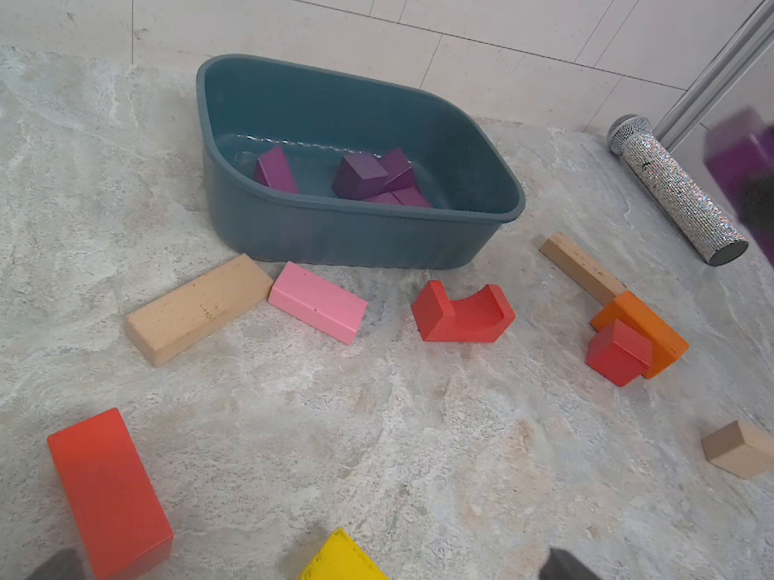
(1) How much does the red wooden block located at column 107, row 487 measure along its longest side?
A: 4.2 inches
B: 2.6 inches
Solution: B
(2) From the camera's point of view, which is nearer: the dark teal storage bin or the red wooden block located at column 107, row 487?
A: the red wooden block
B: the dark teal storage bin
Solution: A
